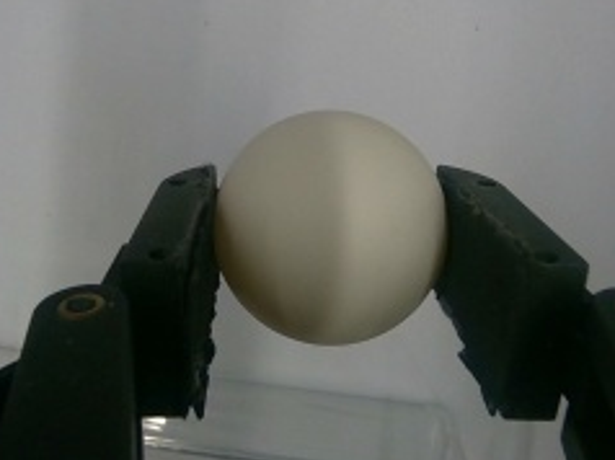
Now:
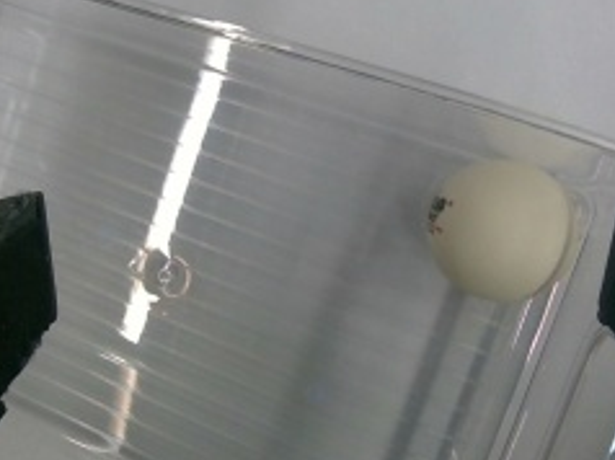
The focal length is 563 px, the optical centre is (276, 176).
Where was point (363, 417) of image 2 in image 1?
out of view
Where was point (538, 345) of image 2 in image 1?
out of view
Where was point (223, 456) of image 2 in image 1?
out of view
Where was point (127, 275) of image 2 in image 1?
out of view
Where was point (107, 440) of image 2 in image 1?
out of view
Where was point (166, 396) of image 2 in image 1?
out of view
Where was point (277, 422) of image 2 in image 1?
out of view
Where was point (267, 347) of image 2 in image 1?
out of view
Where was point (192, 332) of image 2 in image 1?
out of view
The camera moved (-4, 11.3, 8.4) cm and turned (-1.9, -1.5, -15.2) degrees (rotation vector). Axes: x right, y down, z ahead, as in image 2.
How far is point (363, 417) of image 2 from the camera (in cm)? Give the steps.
In image 1: out of view, so can't triangulate
Depth by eye ≈ 20.1 cm
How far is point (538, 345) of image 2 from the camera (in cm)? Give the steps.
In image 1: out of view, so can't triangulate
Depth by eye ≈ 18.8 cm
